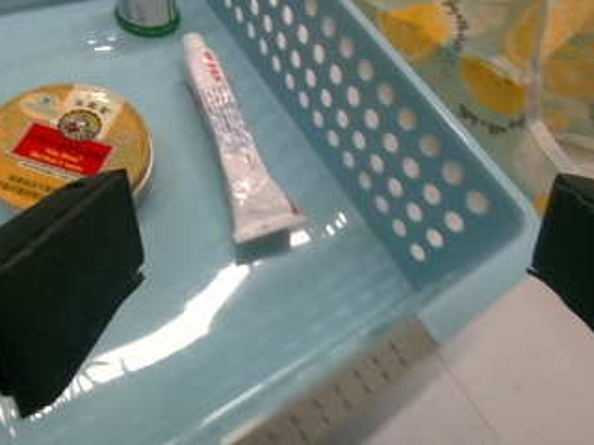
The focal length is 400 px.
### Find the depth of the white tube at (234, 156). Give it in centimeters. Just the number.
20.1

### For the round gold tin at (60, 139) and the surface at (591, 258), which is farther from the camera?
round gold tin at (60, 139)

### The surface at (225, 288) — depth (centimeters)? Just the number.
18.9

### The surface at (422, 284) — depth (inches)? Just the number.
7.7

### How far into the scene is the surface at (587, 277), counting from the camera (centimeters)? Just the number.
6.2

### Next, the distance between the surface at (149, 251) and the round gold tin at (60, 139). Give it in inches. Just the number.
2.5

